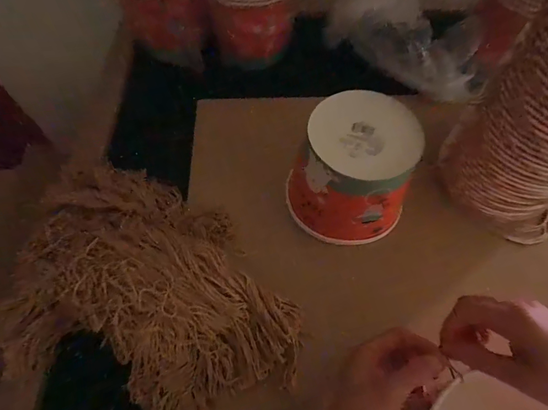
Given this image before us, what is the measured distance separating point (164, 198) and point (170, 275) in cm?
13.3

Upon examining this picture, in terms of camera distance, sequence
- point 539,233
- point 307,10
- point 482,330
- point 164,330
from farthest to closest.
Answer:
point 307,10 > point 539,233 > point 164,330 > point 482,330

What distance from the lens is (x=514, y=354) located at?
25.5 cm

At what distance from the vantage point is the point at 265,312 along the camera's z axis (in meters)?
0.383

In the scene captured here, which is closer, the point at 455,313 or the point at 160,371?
the point at 455,313

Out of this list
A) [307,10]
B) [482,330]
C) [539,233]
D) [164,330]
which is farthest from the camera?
[307,10]

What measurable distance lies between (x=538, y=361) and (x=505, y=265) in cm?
27.3

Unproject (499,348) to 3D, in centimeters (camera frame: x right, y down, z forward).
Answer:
(17.4, 11.1, 26.1)

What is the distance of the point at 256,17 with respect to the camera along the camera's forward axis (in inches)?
21.87

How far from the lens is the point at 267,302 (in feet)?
1.280

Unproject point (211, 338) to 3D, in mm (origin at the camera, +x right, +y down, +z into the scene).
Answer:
(-67, 144, 364)

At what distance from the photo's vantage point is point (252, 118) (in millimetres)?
581

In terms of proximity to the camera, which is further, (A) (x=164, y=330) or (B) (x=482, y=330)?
(A) (x=164, y=330)

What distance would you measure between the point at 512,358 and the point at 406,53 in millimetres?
482

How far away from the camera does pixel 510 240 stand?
476 millimetres

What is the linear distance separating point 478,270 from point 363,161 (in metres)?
0.286

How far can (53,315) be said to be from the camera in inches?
12.69

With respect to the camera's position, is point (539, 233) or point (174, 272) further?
point (539, 233)

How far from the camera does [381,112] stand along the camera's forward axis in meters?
0.392

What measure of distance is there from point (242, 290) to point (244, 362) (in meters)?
0.077

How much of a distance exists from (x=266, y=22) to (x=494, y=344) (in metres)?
0.541

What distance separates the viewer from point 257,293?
38.7 cm

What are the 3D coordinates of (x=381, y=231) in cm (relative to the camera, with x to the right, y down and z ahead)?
(13.9, 3.4, 43.5)
